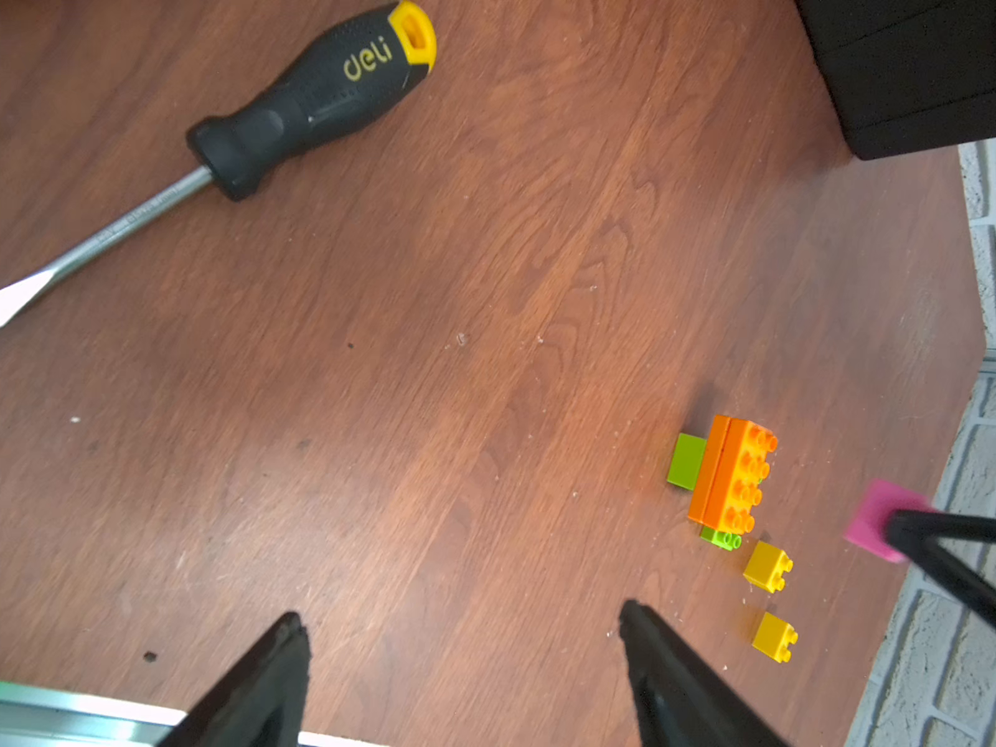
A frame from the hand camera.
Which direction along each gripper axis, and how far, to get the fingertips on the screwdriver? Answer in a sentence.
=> In gripper coordinates, the offset from the fingertips to the screwdriver is 1.4 inches to the left, 4.4 inches up and 4.0 inches forward.
